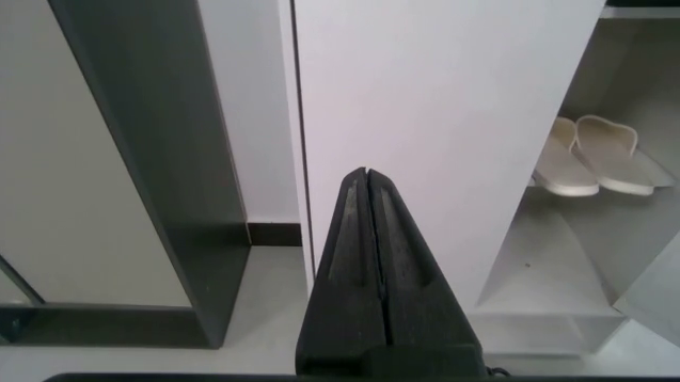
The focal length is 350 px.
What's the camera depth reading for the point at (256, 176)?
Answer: 27.5 in
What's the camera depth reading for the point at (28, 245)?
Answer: 17.7 in
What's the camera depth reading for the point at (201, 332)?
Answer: 22.7 in
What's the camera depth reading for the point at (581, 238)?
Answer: 23.9 in
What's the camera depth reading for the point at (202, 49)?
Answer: 20.3 in
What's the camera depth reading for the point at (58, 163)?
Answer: 14.4 in
